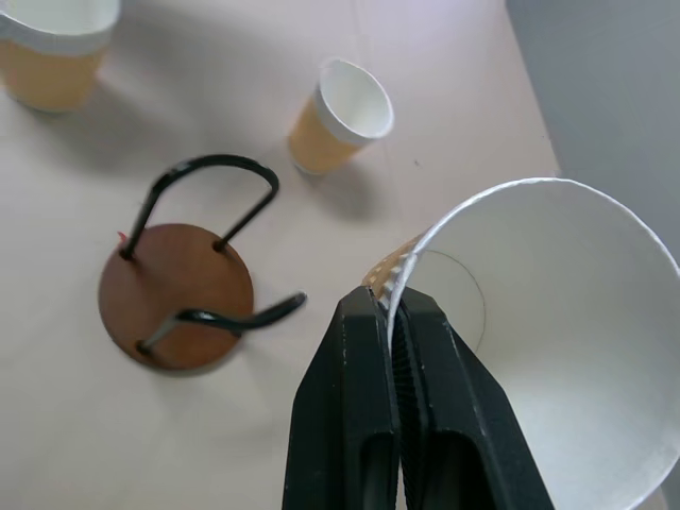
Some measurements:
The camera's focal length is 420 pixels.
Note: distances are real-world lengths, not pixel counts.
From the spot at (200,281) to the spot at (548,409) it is 9.7 in.
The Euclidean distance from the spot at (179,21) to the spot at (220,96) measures 3.1 in.
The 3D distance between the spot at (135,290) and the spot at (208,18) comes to 10.9 in.
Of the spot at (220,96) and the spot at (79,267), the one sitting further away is the spot at (220,96).
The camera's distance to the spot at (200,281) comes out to 12.1 in.
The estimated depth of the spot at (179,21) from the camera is 14.8 in.
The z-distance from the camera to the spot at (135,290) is 11.1 in.
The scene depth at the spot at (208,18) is 15.7 in.
